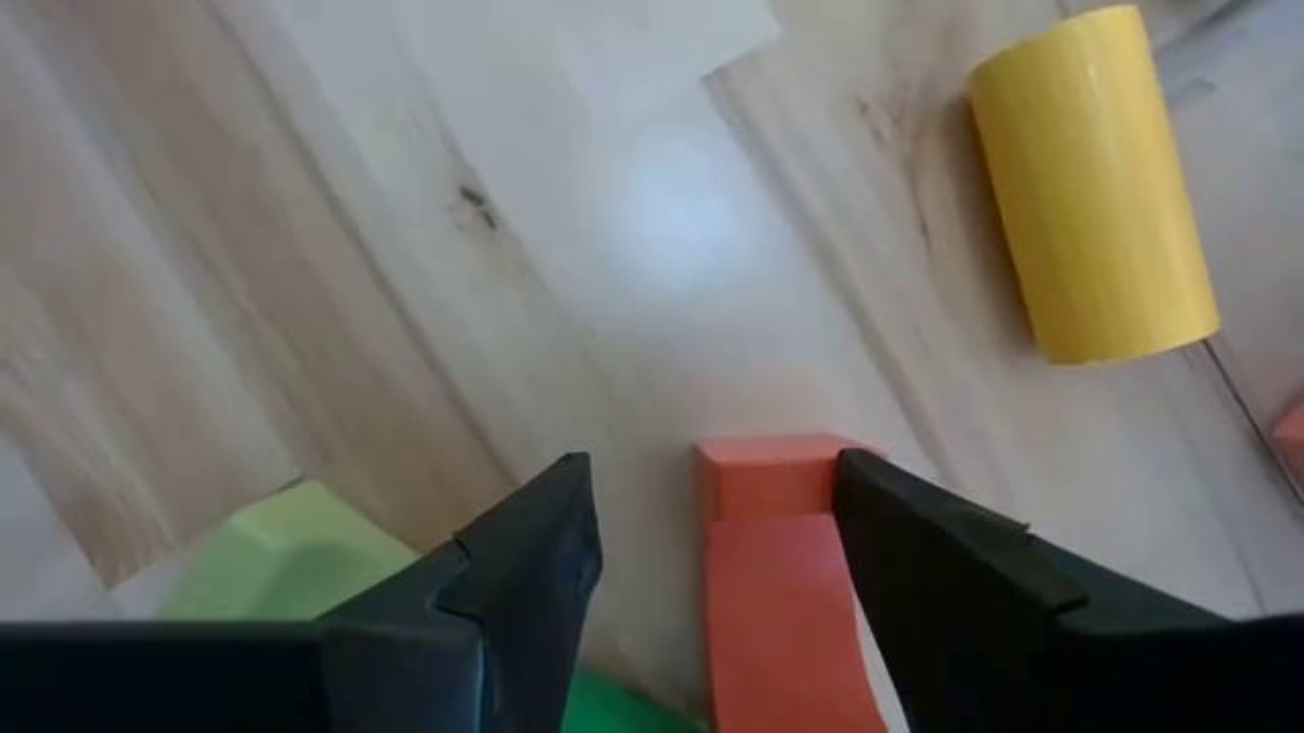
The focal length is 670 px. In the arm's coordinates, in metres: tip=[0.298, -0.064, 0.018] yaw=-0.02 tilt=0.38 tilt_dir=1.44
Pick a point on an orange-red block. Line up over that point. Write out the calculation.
Orange-red block: pixel (785, 579)
Where the gripper would land: (727, 482)
Gap right in the image ≈ 0.010 m
Gap up in the image ≈ -0.018 m
Image right, in the arm's axes = (cos(yaw), sin(yaw)) = (cos(-0.02), sin(-0.02)) = (1.000, -0.020)
Image up, in the arm's axes = (-sin(yaw), cos(yaw)) = (0.020, 1.000)
Move = gap right × image right + gap up × image up = 0.010 × (1.000, -0.020) + (-0.018) × (0.020, 1.000) = (0.010, -0.018) m
New position = tip + move = (0.298, -0.064) + (0.010, -0.018) = (0.308, -0.082) m
Distance to move = √(0.010² + (-0.018)²) = 0.021 m
Already lined up (within 0.02 m)? 0.021 ≥ 0.02, so no
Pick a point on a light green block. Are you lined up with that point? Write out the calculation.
Light green block: pixel (288, 556)
Where the gripper would land: (727, 482)
Gap right in the image ≈ -0.072 m
Gap up in the image ≈ -0.012 m
Image right, in the arm's axes = (cos(yaw), sin(yaw)) = (cos(-0.02), sin(-0.02)) = (1.000, -0.020)
Image up, in the arm's axes = (-sin(yaw), cos(yaw)) = (0.020, 1.000)
Move = gap right × image right + gap up × image up = -0.072 × (1.000, -0.020) + (-0.012) × (0.020, 1.000) = (-0.072, -0.011) m
New position = tip + move = (0.298, -0.064) + (-0.072, -0.011) = (0.226, -0.075) m
Distance to move = √((-0.072)² + (-0.011)²) = 0.073 m
Lined up (within 0.02 m)? 0.073 ≥ 0.02, so no
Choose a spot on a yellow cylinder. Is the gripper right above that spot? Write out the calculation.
Yellow cylinder: pixel (1091, 184)
Where the gripper would land: (727, 482)
Gap right in the image ≈ 0.064 m
Gap up in the image ≈ 0.050 m
Image right, in the arm's axes = (cos(yaw), sin(yaw)) = (cos(-0.02), sin(-0.02)) = (1.000, -0.020)
Image up, in the arm's axes = (-sin(yaw), cos(yaw)) = (0.020, 1.000)
Move = gap right × image right + gap up × image up = 0.064 × (1.000, -0.020) + 0.050 × (0.020, 1.000) = (0.065, 0.049) m
New position = tip + move = (0.298, -0.064) + (0.065, 0.049) = (0.363, -0.015) m
Distance to move = √(0.065² + 0.049²) = 0.081 m
Lined up (within 0.02 m)? 0.081 ≥ 0.02, so no
